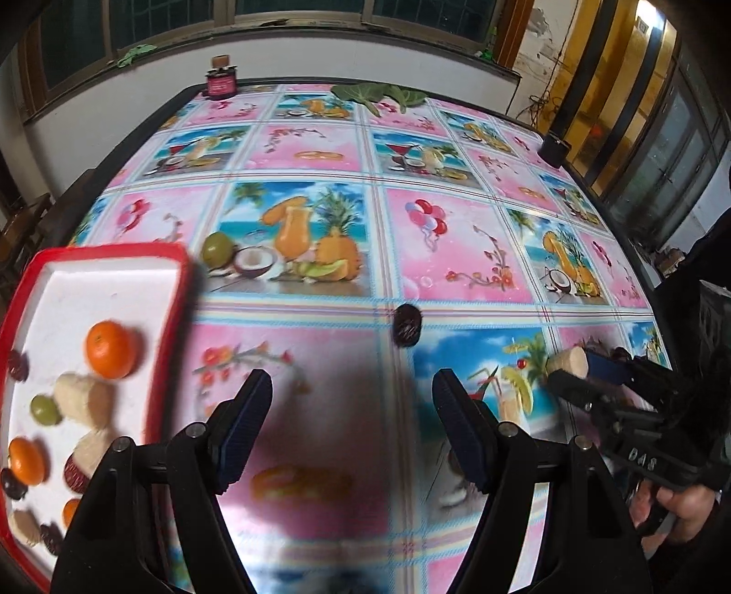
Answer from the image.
### Going by the picture, should the red tray located at (169, 311) be shifted left or right to make it more off-centre?
Left

### Which side of the red tray located at (169, 311) do I nudge, right or left, so it ends up farther from the middle of the image?
Right

